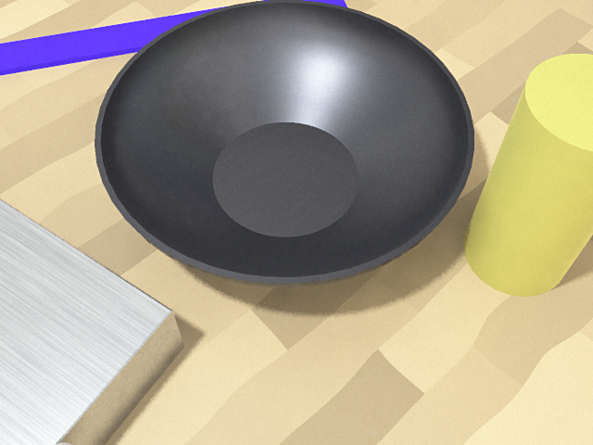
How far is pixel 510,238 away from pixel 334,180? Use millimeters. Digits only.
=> 83
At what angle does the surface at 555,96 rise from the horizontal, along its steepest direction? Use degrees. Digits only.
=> 0
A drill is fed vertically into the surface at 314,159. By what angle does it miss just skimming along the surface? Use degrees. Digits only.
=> 90
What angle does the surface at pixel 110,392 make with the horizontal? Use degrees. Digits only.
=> 90
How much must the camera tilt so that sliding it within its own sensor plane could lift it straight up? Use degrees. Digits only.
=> 56
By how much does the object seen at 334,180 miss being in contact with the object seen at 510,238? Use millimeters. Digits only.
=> 7
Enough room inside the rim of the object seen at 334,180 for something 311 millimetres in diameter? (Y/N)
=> N
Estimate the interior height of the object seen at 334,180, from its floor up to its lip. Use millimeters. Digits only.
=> 36
